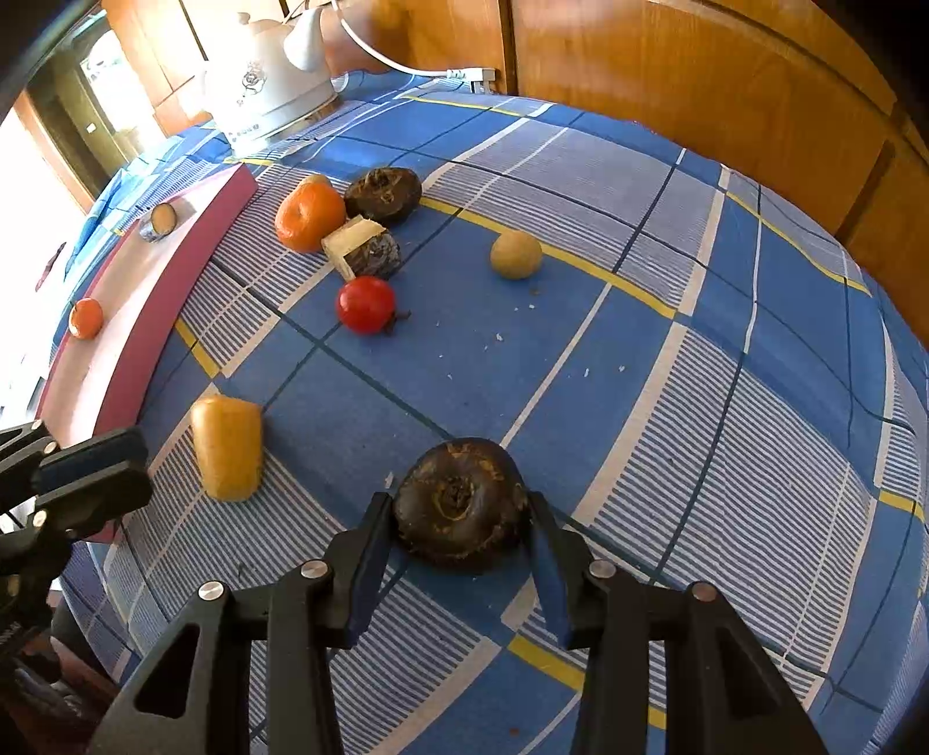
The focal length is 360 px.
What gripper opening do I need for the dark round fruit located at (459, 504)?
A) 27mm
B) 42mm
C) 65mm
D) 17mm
B

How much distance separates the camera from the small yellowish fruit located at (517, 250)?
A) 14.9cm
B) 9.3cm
A

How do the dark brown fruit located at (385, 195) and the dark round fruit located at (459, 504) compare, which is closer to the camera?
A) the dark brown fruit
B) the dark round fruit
B

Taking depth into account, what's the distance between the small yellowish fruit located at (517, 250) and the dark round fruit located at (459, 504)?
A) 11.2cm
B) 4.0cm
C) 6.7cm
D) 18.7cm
A

